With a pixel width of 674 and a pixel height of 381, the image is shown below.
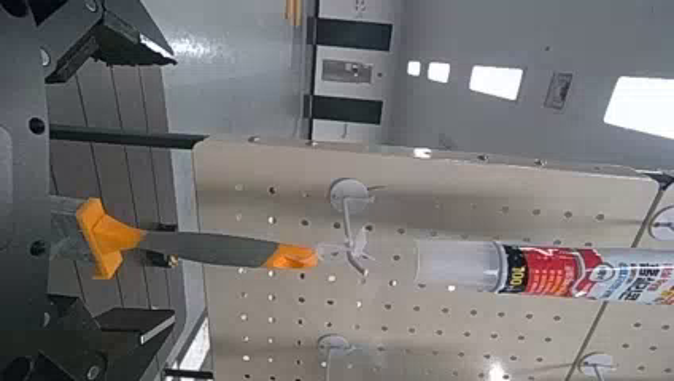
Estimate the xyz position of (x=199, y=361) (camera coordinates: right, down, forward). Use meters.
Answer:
(-1.059, 1.269, 2.600)

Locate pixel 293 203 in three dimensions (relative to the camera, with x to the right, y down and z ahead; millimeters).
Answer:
(-40, 8, 303)

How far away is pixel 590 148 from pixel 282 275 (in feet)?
7.285

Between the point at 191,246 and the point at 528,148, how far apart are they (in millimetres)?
2666

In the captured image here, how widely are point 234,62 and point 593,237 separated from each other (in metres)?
2.423

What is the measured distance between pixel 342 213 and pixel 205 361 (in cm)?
287.7

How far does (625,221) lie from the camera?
0.998ft

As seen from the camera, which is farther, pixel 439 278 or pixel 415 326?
pixel 415 326

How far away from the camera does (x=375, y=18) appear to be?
506.9cm

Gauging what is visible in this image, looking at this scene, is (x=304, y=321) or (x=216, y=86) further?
(x=216, y=86)

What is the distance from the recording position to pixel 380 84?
5.419m

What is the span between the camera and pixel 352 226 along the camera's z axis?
1.021 ft

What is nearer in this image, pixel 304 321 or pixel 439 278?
pixel 439 278

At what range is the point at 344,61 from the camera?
532.8 cm

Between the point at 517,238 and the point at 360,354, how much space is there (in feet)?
0.663

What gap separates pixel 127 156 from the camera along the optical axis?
0.637m

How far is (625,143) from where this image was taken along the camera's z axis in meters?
1.756

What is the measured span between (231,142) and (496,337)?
328 millimetres

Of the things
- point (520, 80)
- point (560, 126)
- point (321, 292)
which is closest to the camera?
point (321, 292)

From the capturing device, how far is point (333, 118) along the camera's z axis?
566.6cm

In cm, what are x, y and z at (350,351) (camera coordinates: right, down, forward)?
(1.2, 17.0, 37.0)

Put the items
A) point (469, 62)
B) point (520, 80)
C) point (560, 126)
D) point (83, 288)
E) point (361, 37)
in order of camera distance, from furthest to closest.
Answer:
point (361, 37), point (469, 62), point (520, 80), point (560, 126), point (83, 288)

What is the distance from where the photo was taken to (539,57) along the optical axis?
7.823ft
